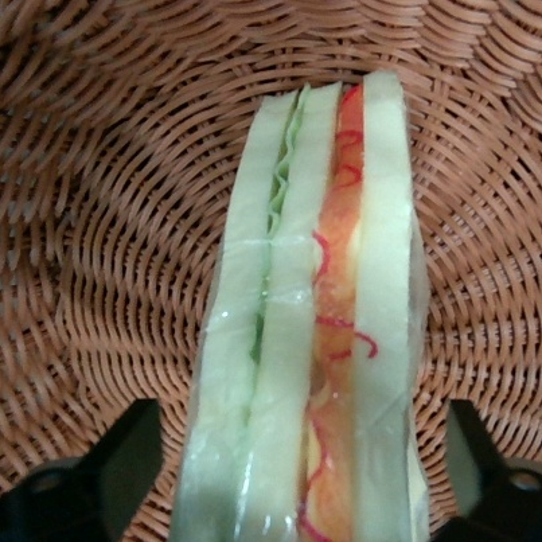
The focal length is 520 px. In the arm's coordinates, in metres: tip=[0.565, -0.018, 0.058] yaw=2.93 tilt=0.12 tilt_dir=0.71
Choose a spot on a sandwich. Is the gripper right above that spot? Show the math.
Sandwich: at (316, 371)
Spot straight below the gripper: (322, 348)
Gap right in the image ≈ 0.008 m
Gap up in the image ≈ 0.035 m, after correcting for the viewing angle (in raw pixels, the point is below the landing spot)
Image right, in the arm's axes = (cos(yaw), sin(yaw)) = (cos(2.93), sin(2.93)) = (-0.978, 0.210)
Image up, in the arm's axes = (-sin(yaw), cos(yaw)) = (-0.210, -0.978)
Move = gap right * image right + gap up * image up = 0.008 * (-0.978, 0.210) + 0.035 * (-0.210, -0.978) = (-0.015, -0.033) m
Target = tip + move = (0.565, -0.018) + (-0.015, -0.033) = (0.550, -0.051) m
Distance to move = sqrt((-0.015)^2 + (-0.033)^2) = 0.036 m
Lined up (within 0.02 m)? 0.036 >= 0.02, so no
